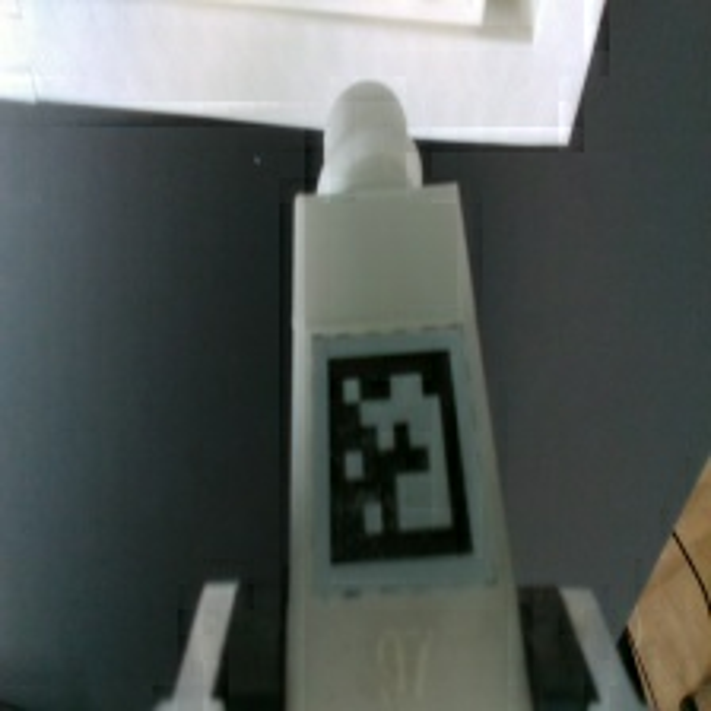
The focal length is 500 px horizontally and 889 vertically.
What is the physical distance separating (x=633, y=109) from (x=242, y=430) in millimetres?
193

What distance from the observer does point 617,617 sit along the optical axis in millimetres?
348

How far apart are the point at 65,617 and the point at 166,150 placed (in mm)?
204

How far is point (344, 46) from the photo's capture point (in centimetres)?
15.3

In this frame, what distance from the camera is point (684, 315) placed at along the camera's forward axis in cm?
24.5

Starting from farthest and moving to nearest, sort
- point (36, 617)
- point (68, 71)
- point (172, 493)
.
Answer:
point (36, 617), point (172, 493), point (68, 71)

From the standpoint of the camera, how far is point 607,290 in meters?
0.236

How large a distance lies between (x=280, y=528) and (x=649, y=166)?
0.209 meters

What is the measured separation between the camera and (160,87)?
0.154 metres

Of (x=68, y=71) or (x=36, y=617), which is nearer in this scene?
(x=68, y=71)

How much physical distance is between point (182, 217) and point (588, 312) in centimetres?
18.6

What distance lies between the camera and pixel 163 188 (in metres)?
0.201

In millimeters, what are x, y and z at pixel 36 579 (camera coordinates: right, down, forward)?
(-187, 75, 290)

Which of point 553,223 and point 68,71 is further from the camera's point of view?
point 553,223

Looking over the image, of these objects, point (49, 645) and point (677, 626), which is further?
point (677, 626)

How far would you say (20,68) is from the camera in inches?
5.89

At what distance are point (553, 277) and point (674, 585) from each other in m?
1.756

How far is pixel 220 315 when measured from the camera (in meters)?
0.227

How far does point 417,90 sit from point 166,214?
10.9 cm

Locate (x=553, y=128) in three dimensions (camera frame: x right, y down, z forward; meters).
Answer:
(0.065, -0.042, 0.169)

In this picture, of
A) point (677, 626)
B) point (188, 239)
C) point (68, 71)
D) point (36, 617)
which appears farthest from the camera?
point (677, 626)

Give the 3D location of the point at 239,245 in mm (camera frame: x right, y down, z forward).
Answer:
(-51, -25, 213)

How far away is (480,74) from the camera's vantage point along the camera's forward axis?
15.9cm
